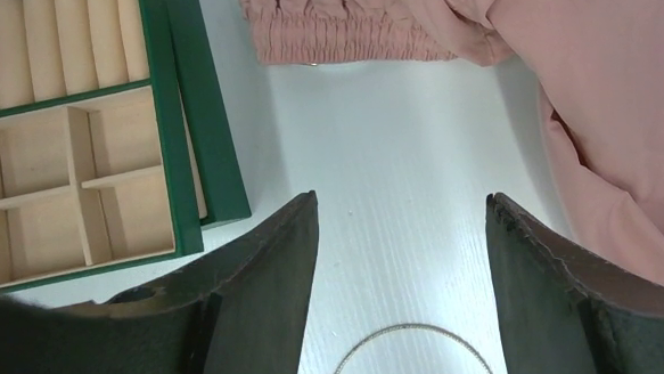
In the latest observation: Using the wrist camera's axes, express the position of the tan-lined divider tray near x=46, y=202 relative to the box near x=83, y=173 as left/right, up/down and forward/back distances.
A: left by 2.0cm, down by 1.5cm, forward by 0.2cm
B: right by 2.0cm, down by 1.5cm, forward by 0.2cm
A
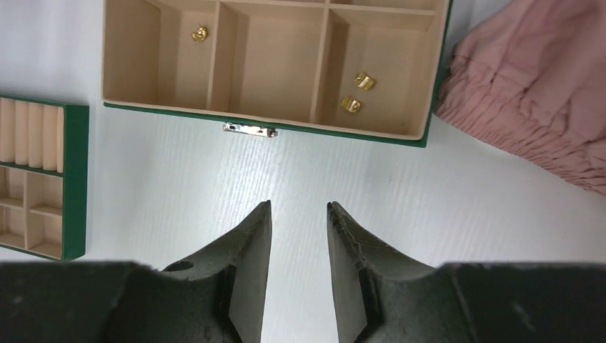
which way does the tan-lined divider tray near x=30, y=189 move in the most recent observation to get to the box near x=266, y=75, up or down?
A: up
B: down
A
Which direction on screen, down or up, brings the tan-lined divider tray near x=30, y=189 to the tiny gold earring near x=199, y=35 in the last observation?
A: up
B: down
A
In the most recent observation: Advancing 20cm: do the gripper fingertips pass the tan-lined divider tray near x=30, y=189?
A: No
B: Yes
B
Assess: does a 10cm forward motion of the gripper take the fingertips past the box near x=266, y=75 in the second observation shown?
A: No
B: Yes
A
